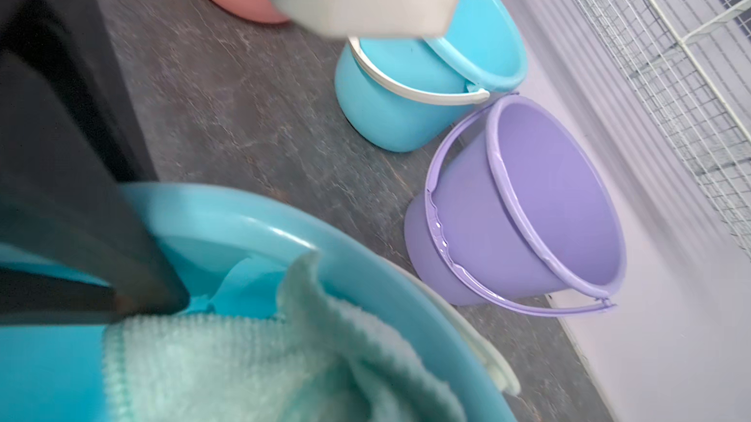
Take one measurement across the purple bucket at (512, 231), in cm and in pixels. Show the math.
Real size ~ 22.7 cm
Edge pixels: (424, 192), (617, 217)
Size in the image = sqrt((617 - 424)**2 + (217 - 192)**2) = 195 px
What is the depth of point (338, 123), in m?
0.44
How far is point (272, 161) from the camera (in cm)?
36.5
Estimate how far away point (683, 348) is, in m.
0.49
